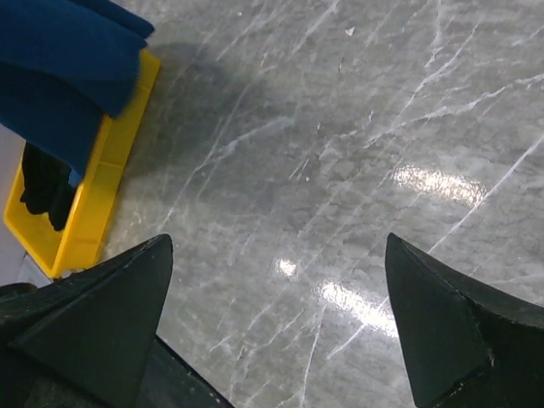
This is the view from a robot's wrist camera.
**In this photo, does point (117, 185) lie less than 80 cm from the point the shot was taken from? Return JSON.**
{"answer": true}

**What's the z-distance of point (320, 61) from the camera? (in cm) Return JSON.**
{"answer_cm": 40.5}

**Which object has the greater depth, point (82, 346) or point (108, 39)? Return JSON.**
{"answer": "point (108, 39)"}

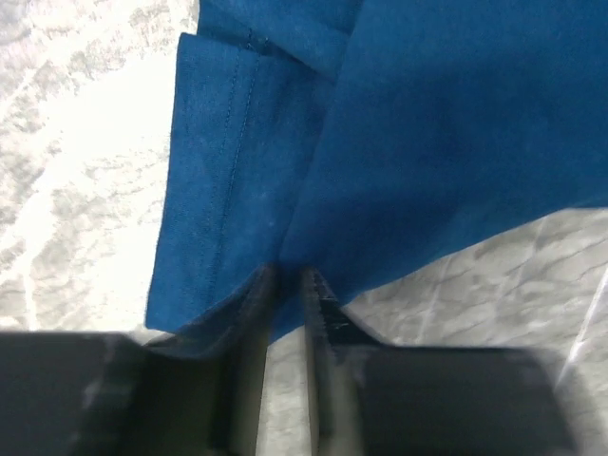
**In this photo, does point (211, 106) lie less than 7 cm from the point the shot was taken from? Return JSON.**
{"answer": false}

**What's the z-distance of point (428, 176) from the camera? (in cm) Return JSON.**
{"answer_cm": 13.5}

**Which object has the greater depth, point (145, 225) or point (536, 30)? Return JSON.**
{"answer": "point (145, 225)"}

